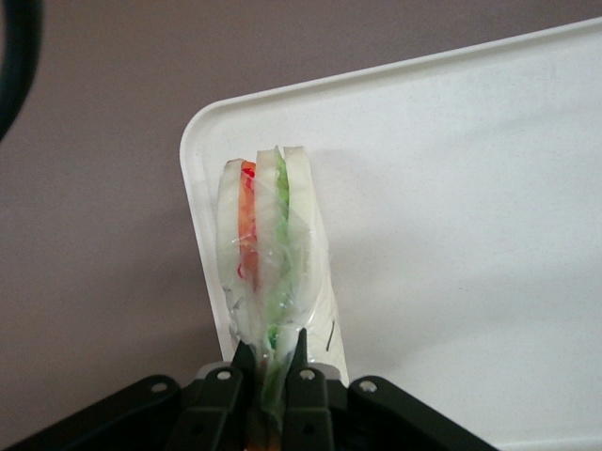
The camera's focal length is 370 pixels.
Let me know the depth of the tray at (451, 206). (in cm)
22.8cm
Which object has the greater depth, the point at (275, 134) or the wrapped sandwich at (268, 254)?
The point at (275, 134)
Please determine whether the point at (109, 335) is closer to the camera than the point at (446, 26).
No
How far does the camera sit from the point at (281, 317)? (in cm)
14.0cm
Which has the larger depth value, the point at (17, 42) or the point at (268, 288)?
The point at (17, 42)
